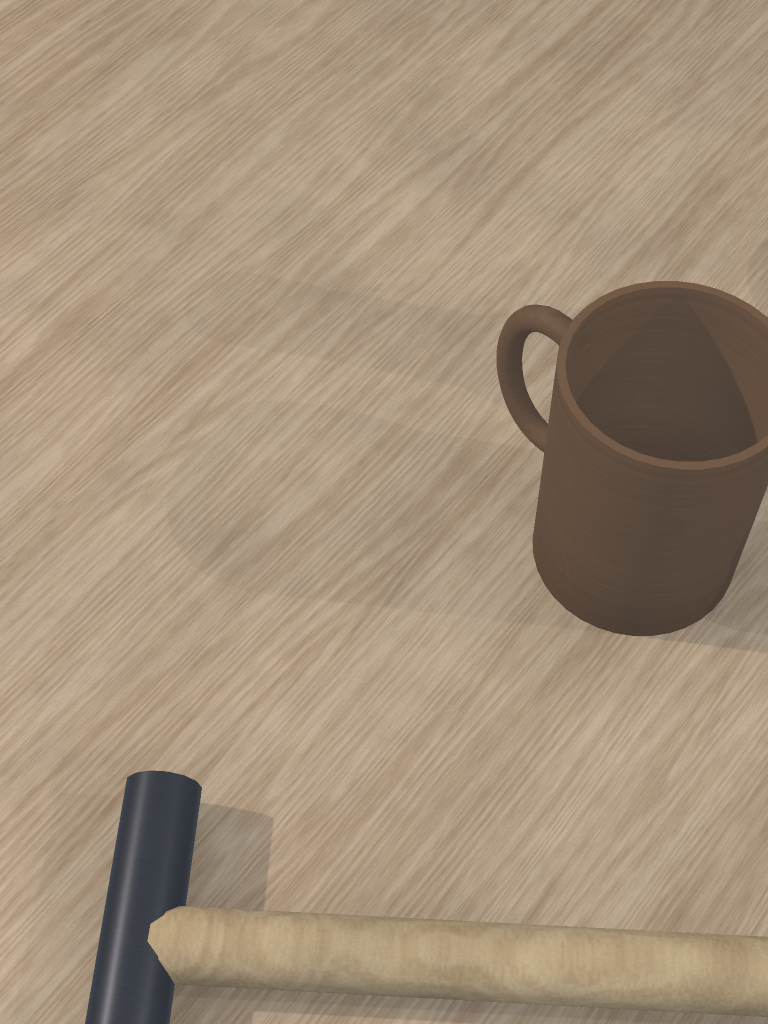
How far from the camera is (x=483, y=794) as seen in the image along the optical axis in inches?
19.37

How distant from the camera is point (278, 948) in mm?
438

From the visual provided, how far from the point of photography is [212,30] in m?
0.730

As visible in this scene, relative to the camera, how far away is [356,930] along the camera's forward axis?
441 millimetres

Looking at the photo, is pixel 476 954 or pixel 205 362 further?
pixel 205 362

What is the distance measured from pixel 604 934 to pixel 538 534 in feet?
0.509

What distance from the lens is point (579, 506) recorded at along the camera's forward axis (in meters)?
0.476

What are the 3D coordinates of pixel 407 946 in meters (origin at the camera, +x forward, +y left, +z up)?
(0.438, -0.007, -0.139)

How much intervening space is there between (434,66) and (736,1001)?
1.584ft

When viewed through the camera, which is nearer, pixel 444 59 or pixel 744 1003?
pixel 744 1003

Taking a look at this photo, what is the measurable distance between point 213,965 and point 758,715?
0.710 feet

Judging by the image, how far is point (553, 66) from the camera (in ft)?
2.325

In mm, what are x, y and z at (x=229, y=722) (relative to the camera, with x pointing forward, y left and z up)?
(509, 57, -78)

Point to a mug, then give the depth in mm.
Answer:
[660,402], 528 mm

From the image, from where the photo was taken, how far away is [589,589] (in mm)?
510

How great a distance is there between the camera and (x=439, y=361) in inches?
23.71

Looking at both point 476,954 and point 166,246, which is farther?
point 166,246

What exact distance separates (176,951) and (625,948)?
143mm
